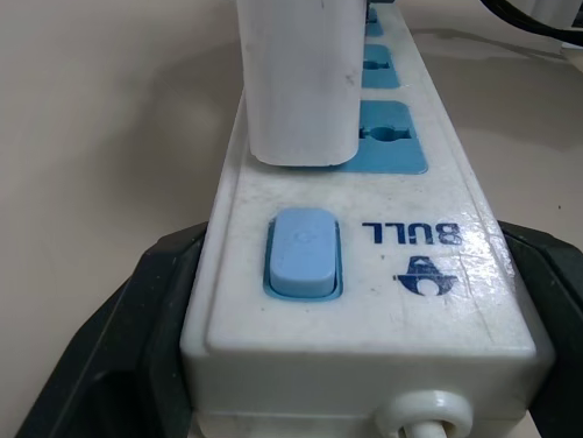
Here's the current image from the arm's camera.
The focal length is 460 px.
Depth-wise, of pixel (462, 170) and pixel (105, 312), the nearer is pixel (105, 312).
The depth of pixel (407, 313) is 2.9 inches.
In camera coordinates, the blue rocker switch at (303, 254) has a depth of 3.0 inches.
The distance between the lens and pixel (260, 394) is 2.9 inches.
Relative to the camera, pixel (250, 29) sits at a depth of 3.1 inches.
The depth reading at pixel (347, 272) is 3.1 inches.
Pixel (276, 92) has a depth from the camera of 3.3 inches.
